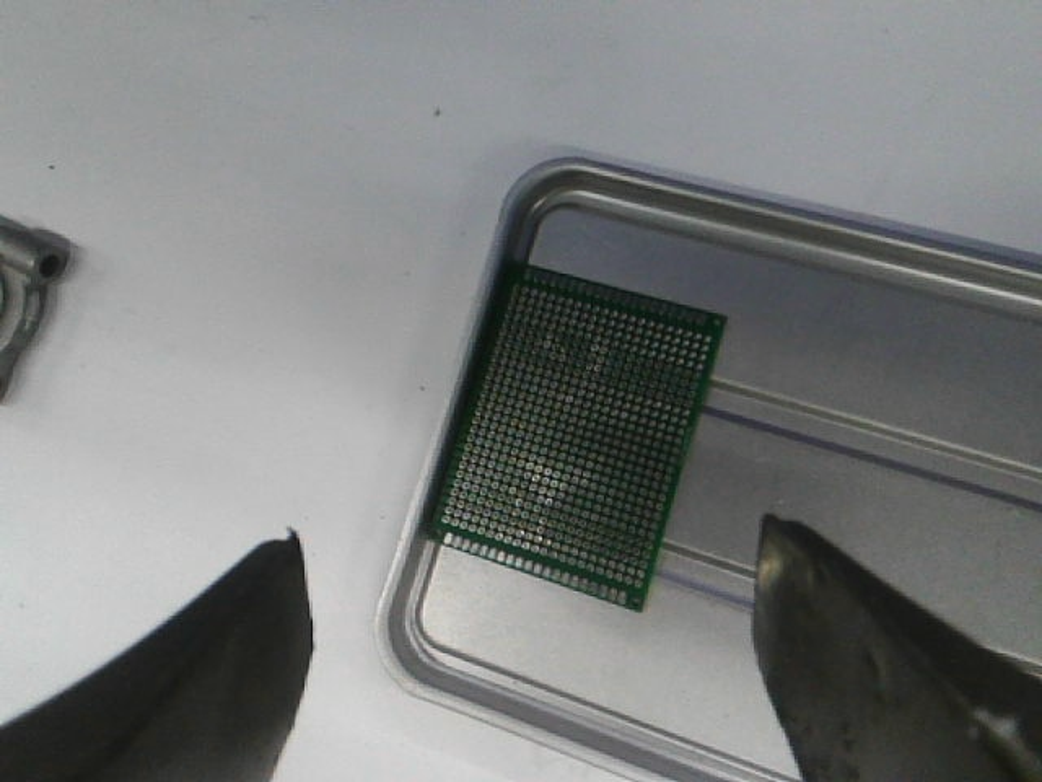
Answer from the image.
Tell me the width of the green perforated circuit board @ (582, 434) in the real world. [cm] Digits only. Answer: 6.3
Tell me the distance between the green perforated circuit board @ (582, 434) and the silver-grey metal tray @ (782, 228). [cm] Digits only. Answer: 7.6
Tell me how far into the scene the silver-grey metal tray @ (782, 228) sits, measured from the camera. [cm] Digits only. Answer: 21.4
